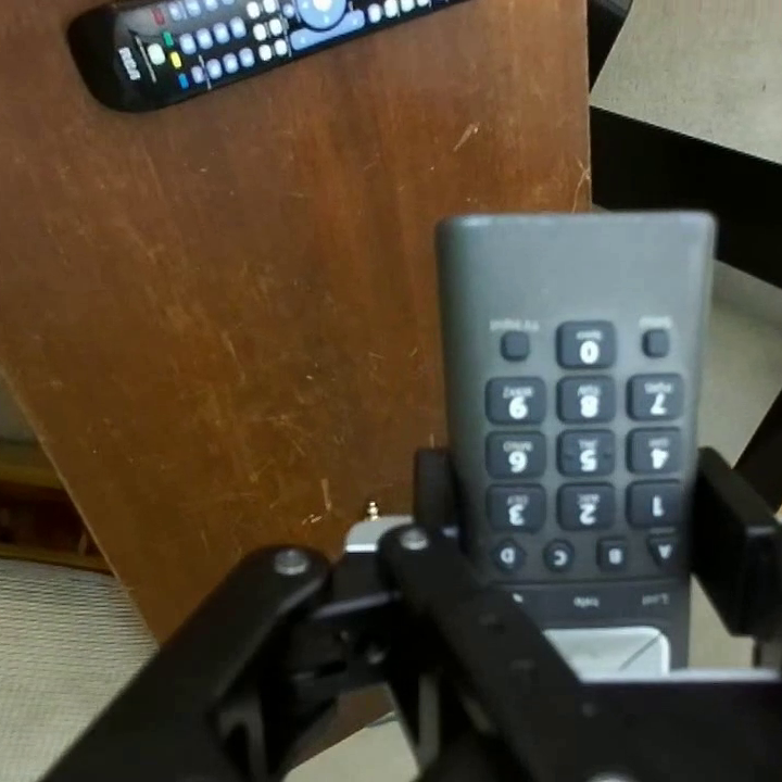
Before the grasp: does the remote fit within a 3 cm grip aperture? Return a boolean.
false
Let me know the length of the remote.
Along its longest axis, the remote measures 8.0 cm.
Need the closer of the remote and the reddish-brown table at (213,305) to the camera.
Checking the remote against the reddish-brown table, the one with less depth is the remote.
